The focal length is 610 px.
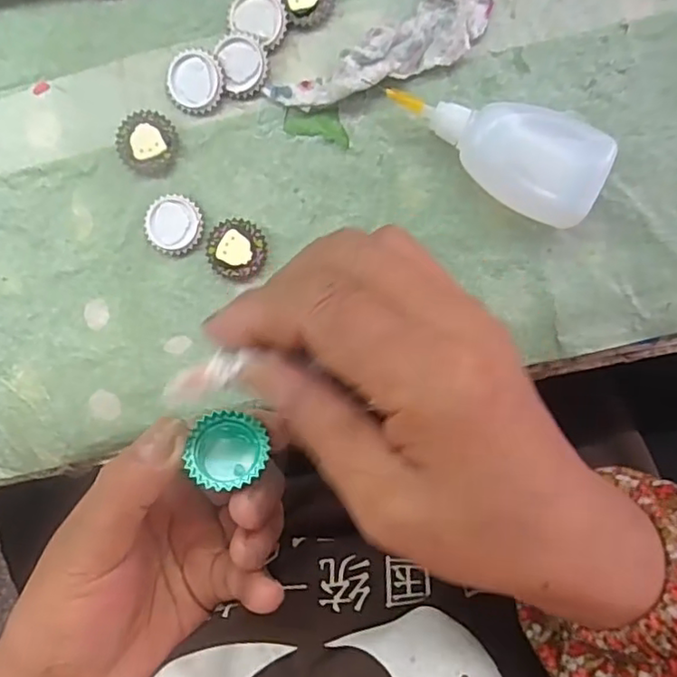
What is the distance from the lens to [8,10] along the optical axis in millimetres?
291

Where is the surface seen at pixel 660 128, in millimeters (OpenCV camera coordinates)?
(150, -98, 285)

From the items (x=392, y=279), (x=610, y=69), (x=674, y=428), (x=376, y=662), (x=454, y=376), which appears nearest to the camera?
(x=454, y=376)

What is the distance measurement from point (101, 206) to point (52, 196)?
25mm

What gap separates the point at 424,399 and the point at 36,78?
25.5 cm

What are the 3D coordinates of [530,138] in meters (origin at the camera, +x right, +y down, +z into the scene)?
(0.082, -0.085, 0.261)

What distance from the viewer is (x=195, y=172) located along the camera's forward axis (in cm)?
29.2

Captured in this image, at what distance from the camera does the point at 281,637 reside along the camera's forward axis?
26.5 centimetres

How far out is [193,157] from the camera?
0.29 m

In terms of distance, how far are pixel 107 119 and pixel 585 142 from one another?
8.61 inches

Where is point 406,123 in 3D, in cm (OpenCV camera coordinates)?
(3.2, -10.1, 28.8)

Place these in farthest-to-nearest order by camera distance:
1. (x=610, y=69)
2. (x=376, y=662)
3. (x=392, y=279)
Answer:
(x=610, y=69) → (x=376, y=662) → (x=392, y=279)

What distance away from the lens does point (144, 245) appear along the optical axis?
29.5 cm

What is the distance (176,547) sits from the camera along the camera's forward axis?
273mm

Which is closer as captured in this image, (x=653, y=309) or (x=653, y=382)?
(x=653, y=309)

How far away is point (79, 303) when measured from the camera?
11.68 inches

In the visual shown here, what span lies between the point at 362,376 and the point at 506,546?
6.5cm

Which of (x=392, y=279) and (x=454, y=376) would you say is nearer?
(x=454, y=376)

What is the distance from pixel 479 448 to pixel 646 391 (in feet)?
1.25

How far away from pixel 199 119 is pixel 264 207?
5.1 cm

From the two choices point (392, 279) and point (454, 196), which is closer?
point (392, 279)

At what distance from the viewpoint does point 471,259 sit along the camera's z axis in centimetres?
29.0

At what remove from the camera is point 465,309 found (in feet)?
0.61
